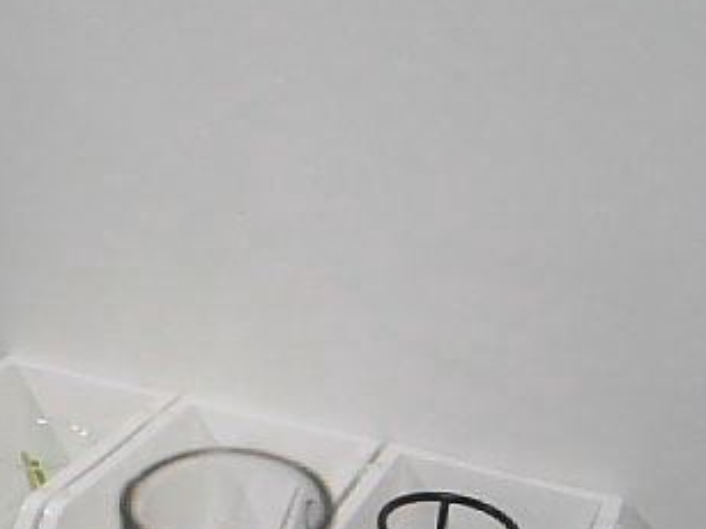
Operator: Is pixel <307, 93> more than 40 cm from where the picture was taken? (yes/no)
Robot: yes
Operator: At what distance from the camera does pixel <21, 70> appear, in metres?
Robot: 0.809
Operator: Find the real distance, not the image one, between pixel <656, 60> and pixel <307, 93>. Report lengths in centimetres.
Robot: 20.9
